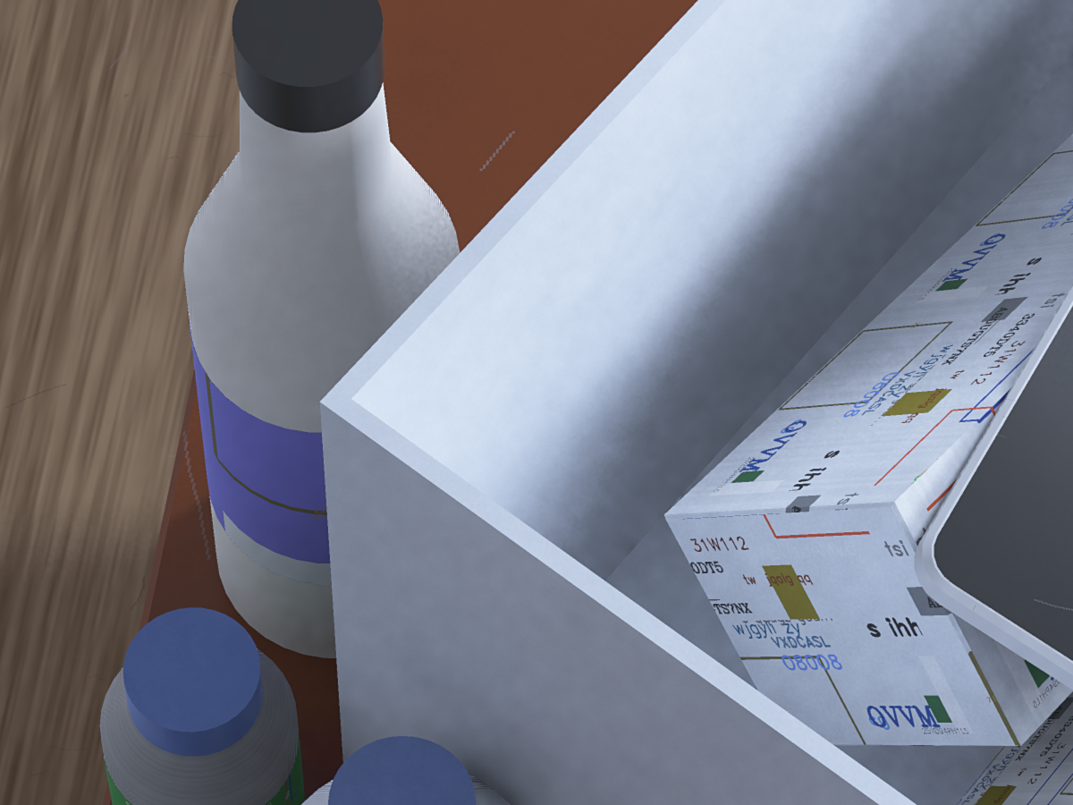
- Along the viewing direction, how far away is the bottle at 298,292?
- ~0.923 m
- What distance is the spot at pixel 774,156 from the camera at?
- ~0.980 m
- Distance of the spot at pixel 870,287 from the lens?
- ~1.108 m
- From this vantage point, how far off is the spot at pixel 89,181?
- ~2.074 m
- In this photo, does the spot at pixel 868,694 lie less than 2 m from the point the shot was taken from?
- yes
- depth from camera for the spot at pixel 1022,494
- ~0.924 m
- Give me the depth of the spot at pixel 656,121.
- ~0.898 m
